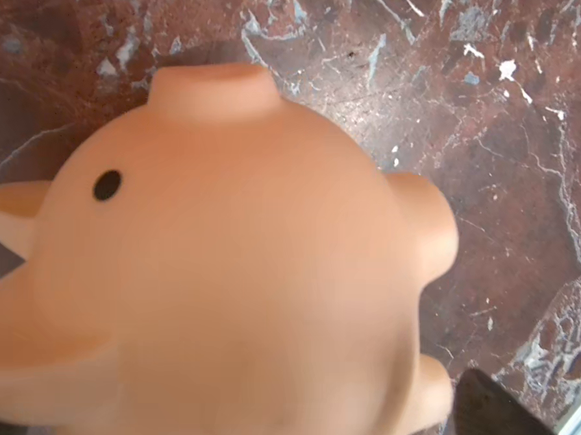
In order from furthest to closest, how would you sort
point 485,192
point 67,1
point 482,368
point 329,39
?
point 482,368 > point 485,192 > point 329,39 > point 67,1

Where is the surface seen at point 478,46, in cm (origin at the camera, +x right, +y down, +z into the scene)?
(8.4, -7.4, 20.0)

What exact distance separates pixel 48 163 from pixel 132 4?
0.200ft

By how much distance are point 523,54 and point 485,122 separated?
0.03 m

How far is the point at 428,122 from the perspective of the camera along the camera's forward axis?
206 millimetres

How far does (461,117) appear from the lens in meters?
0.21

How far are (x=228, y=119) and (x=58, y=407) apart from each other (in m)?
0.06

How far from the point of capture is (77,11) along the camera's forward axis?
0.429 ft

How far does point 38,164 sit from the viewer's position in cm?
14.5

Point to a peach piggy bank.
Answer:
(226, 298)

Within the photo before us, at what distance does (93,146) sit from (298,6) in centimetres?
10.2

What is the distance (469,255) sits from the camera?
24.9 cm

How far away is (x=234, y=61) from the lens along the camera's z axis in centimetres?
15.8

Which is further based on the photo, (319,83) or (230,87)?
(319,83)

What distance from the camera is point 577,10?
0.706 ft

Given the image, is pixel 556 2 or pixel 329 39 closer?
pixel 329 39

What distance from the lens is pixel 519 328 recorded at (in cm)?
28.9

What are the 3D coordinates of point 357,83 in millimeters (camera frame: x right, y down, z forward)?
(28, -54, 183)
